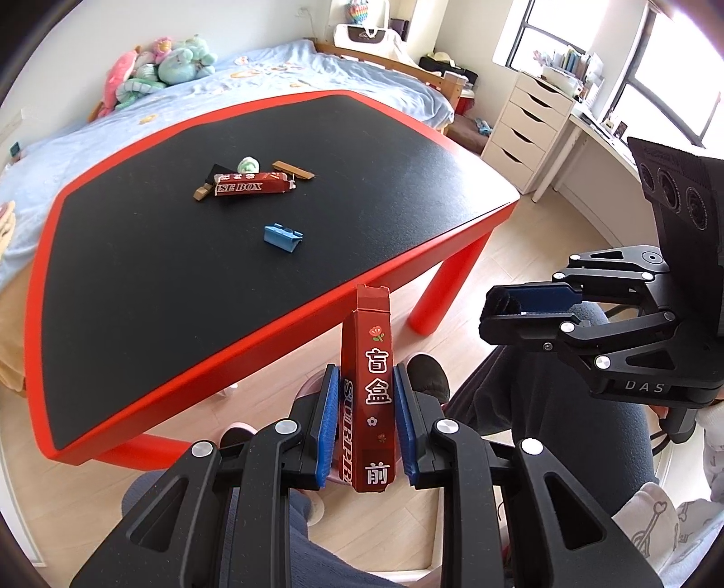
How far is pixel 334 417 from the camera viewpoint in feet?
0.32

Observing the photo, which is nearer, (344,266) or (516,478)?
(516,478)

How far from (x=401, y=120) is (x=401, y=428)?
0.55 m

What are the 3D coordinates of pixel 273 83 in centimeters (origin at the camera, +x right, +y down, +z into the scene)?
(-32.8, -79.9, 72.1)

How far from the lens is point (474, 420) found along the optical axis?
0.36 metres

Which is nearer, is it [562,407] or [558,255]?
[562,407]

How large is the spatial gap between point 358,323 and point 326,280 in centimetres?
11.6

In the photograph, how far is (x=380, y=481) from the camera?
0.314 ft

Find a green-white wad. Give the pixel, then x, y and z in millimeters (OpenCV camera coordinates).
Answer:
(248, 163), at (-139, -171, 279)

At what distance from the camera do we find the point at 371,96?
2.176 ft

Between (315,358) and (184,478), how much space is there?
64.3 cm

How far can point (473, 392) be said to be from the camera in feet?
1.23

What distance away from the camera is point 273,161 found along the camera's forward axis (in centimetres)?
31.9

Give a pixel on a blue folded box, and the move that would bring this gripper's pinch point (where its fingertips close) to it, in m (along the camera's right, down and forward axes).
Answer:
[283, 235], offset (-0.072, -0.098, 0.103)

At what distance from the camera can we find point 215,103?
0.58m

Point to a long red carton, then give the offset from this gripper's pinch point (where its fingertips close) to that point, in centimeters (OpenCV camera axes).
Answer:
[369,385], offset (0.2, -0.2, -1.8)

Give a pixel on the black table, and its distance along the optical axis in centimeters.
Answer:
[135, 316], 18.2 centimeters

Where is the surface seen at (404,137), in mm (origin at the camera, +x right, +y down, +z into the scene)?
(66, -290, 411)

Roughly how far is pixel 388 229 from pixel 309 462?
244mm

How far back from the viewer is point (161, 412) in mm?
169

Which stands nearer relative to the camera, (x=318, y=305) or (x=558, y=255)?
(x=318, y=305)
